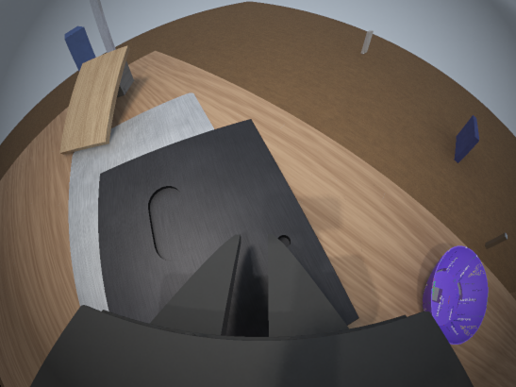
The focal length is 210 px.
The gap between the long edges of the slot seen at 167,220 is 0.033 meters.
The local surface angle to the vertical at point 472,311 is 30 deg.
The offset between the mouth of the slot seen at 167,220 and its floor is 0.004 meters.
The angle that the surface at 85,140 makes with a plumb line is 65 deg.
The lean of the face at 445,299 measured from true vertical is 90 deg.
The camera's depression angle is 61 deg.
